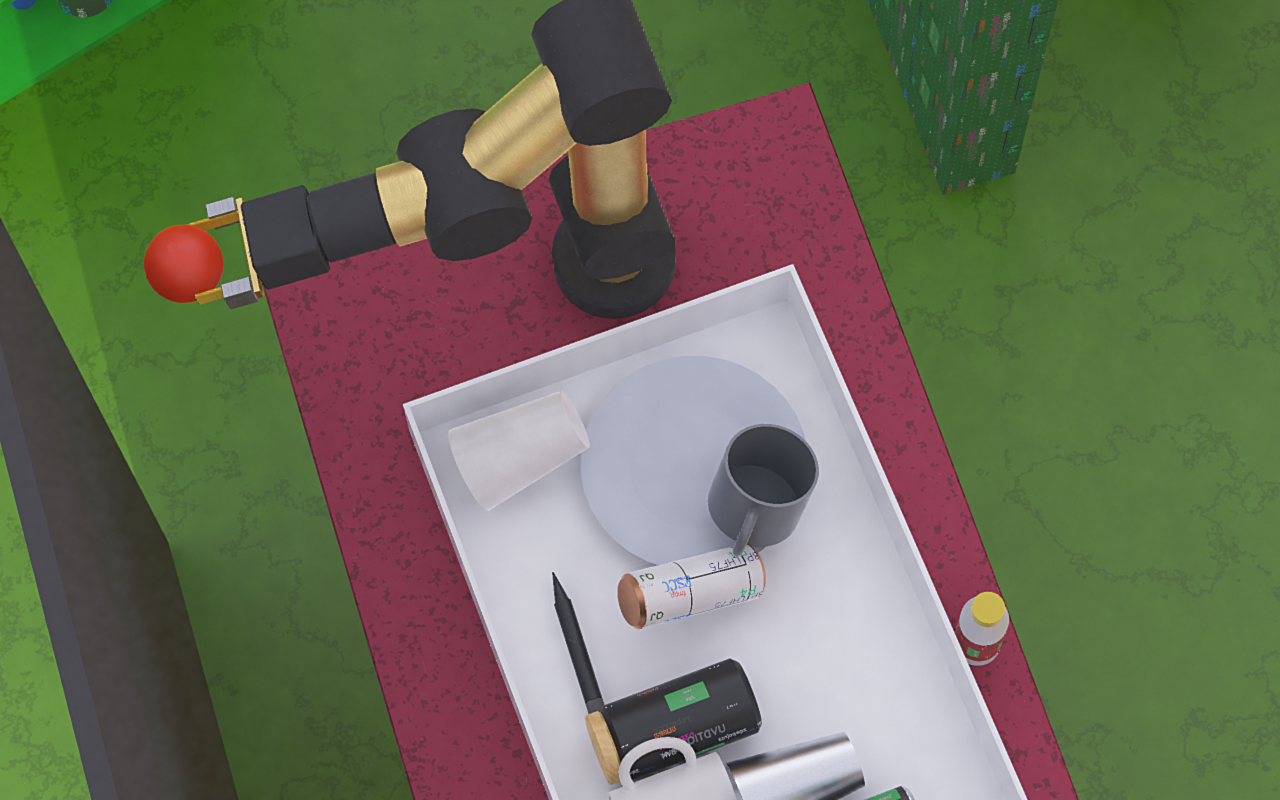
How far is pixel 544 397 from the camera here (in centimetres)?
282.8

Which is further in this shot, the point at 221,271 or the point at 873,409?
the point at 873,409

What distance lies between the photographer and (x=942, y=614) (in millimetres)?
2761

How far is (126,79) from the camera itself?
3.940 m

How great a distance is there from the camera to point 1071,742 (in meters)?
3.607

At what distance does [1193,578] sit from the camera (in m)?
3.679

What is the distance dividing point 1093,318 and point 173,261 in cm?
155.0

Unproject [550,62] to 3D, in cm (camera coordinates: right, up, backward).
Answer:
(-7.6, 28.8, -255.1)

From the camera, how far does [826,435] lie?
9.517ft

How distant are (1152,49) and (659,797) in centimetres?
161.8

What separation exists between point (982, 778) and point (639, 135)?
2.229ft

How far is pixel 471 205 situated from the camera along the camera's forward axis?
2575mm

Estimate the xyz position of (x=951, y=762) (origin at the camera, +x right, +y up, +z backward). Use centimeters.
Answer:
(29.0, -33.8, -278.4)

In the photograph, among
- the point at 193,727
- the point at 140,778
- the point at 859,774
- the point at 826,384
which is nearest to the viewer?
the point at 140,778

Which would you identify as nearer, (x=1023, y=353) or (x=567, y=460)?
(x=567, y=460)

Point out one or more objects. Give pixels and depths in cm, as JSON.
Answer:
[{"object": "cup", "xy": [799, 771], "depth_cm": 271.1}, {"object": "mug", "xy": [762, 486], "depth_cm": 285.4}]

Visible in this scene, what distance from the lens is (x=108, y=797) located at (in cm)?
233.1

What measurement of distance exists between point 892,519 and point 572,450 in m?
0.310
